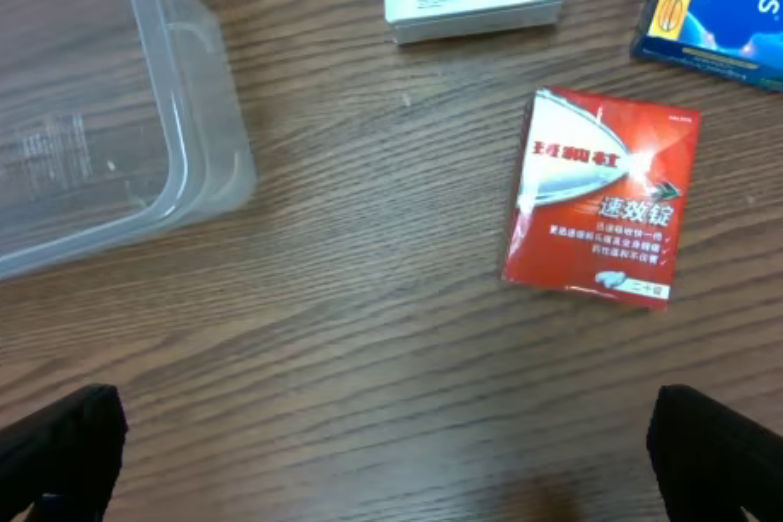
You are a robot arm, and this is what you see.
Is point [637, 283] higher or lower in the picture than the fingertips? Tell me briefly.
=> In the picture, point [637, 283] appears higher than the fingertips.
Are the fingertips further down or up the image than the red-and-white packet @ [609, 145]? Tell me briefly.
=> The fingertips are further down in the image.
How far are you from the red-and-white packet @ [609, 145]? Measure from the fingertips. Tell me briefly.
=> The red-and-white packet is 187 mm away.
